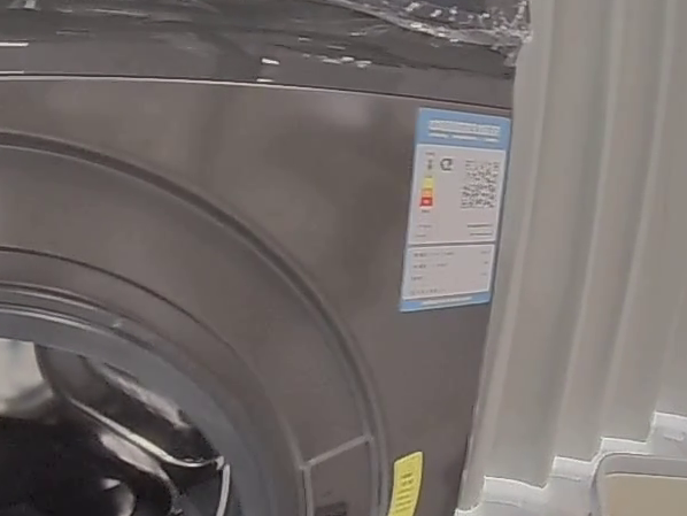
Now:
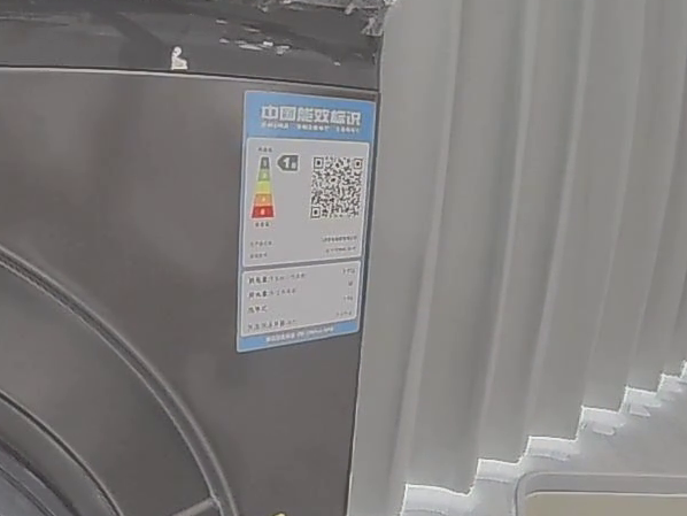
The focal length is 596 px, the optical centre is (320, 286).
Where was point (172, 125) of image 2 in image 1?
[365, 132]
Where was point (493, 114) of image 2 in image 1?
[579, 124]
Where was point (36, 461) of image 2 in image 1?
[239, 392]
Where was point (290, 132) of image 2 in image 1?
[448, 140]
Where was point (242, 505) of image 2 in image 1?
[389, 441]
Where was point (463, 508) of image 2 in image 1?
[537, 502]
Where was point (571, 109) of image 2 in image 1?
[652, 121]
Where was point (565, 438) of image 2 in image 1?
[637, 441]
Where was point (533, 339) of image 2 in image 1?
[610, 341]
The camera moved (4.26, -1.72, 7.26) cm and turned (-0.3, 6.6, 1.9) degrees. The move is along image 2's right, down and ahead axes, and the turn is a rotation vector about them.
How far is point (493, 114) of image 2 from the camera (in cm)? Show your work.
In image 1: (579, 124)
Lens distortion: too large to triangulate
Estimated depth ≈ 95.5 cm
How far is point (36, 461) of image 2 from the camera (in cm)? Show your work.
In image 1: (239, 392)
Lens distortion: too large to triangulate
Estimated depth ≈ 22.9 cm
